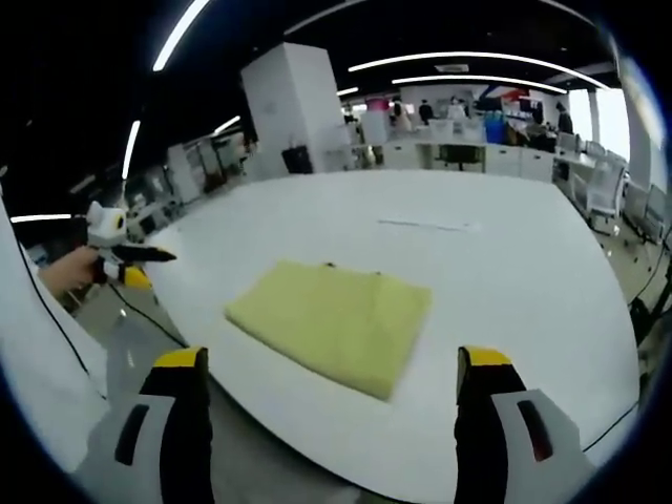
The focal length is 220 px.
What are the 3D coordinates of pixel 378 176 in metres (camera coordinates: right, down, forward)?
(0.236, -0.390, 1.079)

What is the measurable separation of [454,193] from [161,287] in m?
1.11

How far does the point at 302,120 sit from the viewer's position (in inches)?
102.77

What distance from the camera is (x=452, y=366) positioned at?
0.792ft

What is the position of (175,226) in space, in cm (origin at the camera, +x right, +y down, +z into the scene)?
(-117.5, -20.3, 137.2)

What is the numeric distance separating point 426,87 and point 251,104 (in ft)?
20.25

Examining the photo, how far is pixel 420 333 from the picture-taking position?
11.99 inches

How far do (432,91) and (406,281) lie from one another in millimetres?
8222

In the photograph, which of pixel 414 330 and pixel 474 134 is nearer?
pixel 414 330

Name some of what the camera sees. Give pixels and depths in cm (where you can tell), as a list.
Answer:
- white pillar (298,110): 255.8 cm
- cable (146,316)

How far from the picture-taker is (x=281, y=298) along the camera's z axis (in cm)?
44.2

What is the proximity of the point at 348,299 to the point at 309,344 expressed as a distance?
108 mm

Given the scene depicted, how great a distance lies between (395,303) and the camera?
35.3 centimetres

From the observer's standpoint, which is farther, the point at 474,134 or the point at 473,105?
the point at 473,105

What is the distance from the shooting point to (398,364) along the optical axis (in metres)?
0.27

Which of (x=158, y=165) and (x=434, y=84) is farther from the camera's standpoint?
(x=434, y=84)

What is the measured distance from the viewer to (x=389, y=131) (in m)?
2.40

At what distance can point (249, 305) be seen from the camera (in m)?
0.45
